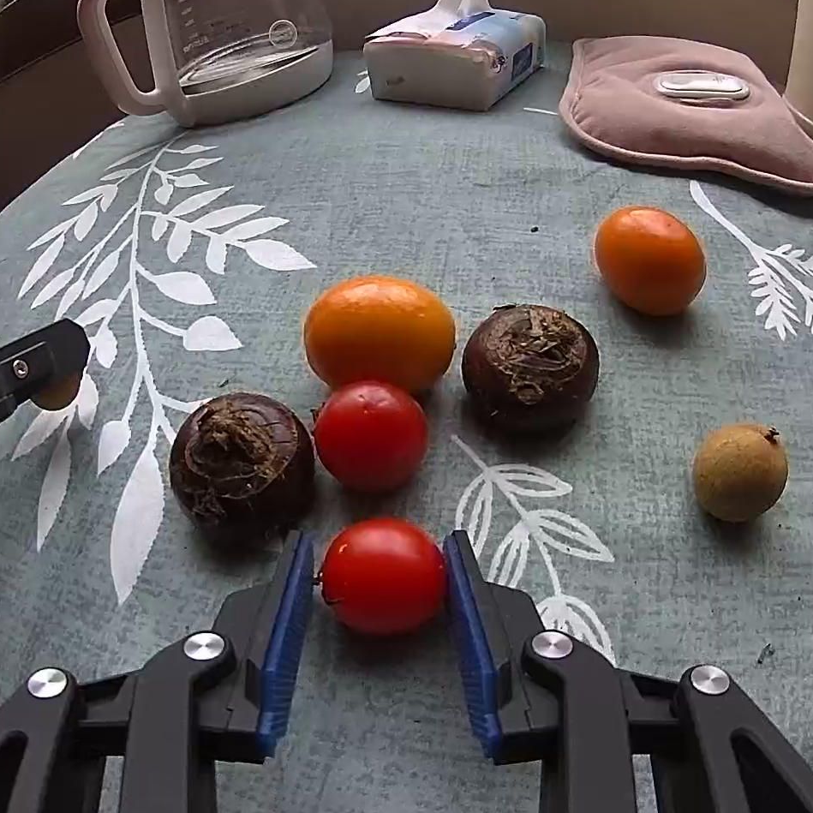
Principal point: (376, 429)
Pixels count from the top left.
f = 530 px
**Where would the tissue pack be in the camera's coordinate system (x right, y down, z forward)? Give x, y, z in cm.**
(5.3, -22.5, 27.3)

